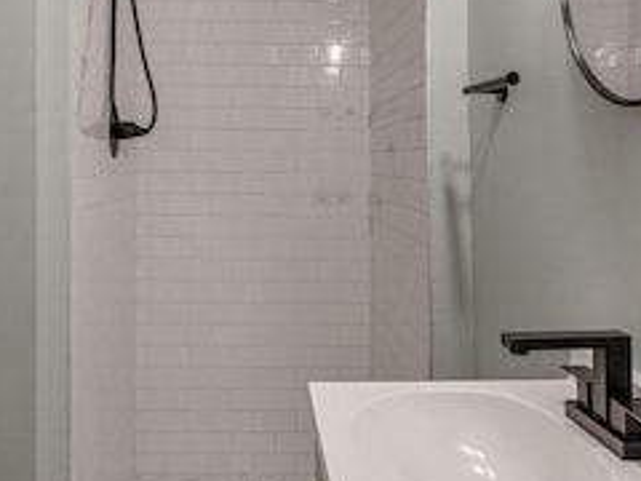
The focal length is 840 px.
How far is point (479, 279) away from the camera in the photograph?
187 cm

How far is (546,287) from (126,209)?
158cm

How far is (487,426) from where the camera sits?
1.18 meters

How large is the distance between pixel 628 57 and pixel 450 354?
106 centimetres

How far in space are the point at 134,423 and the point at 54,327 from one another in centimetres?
114

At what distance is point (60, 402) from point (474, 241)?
98 cm

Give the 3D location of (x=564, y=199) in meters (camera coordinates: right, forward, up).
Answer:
(0.39, 1.37, 0.07)

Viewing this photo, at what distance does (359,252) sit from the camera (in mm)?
2940

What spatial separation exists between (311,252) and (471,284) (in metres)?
1.07

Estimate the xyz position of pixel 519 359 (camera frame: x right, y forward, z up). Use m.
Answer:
(0.37, 1.61, -0.21)

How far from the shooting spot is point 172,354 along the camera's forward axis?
9.53ft

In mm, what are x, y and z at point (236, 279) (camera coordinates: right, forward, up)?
(-292, 2909, -125)

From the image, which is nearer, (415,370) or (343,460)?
(343,460)

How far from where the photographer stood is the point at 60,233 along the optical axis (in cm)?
182

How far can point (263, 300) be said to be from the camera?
292 centimetres

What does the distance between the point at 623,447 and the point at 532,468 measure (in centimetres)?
16

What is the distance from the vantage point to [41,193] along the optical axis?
166cm

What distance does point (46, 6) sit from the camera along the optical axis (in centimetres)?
166

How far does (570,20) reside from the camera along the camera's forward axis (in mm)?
1222
